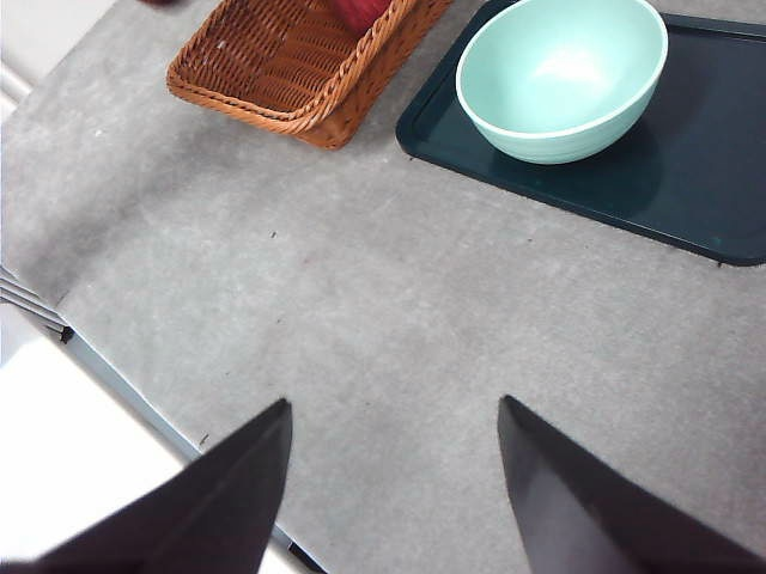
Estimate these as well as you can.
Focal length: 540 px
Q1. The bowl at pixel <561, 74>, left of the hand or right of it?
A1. right

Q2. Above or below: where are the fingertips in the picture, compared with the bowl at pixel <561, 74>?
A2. below

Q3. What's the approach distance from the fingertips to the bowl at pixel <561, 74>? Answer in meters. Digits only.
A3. 0.295

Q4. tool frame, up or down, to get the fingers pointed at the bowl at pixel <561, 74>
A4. up

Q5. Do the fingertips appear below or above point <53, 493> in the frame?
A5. above

